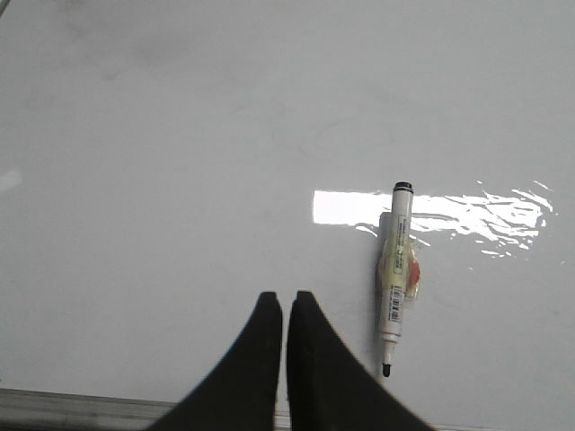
Operator: How far from the camera would you say the spot at (85,251) is? Give it in centimetres.
Robot: 33.4 cm
Operator: How far back from the lens is the spot at (288,194)? Give it in centimetres.
Robot: 36.5 cm
Operator: Can you tell how far the spot at (484,44) is from the camera? Give it in centimetres.
Robot: 45.0 cm
